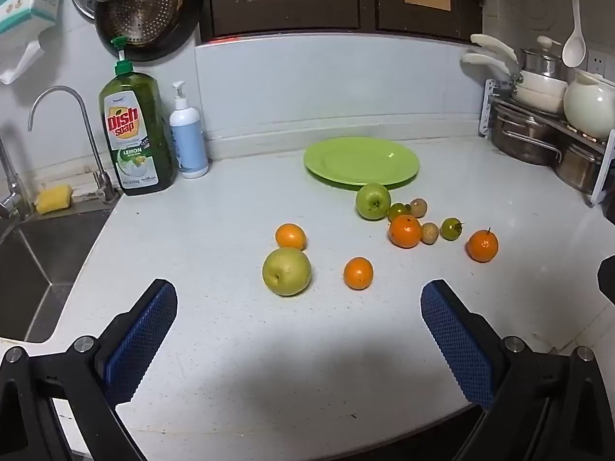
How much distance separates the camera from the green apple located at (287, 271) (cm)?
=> 28.0 centimeters.
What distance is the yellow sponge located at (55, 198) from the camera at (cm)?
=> 50.2 centimeters.
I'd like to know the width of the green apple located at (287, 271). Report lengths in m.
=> 0.049 meters.
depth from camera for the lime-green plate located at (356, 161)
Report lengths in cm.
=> 57.5 centimeters.
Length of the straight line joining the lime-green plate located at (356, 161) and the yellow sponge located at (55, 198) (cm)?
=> 67.4 centimeters.
